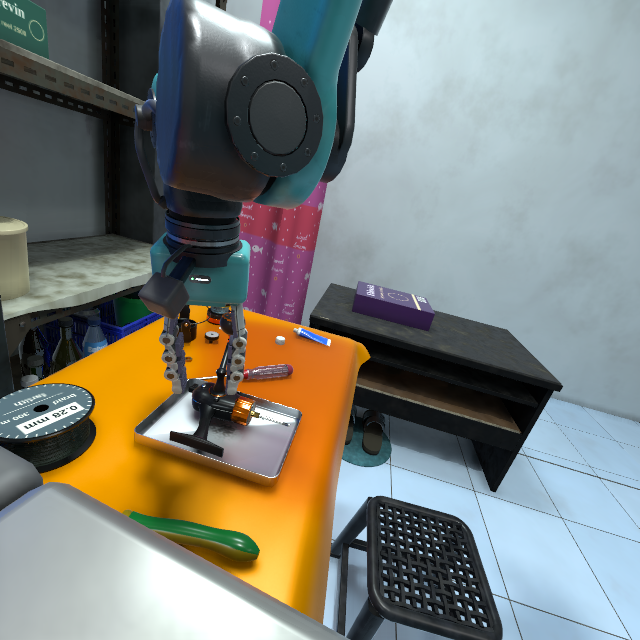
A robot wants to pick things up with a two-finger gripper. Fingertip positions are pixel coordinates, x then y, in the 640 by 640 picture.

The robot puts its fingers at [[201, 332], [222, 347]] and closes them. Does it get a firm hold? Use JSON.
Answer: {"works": true}

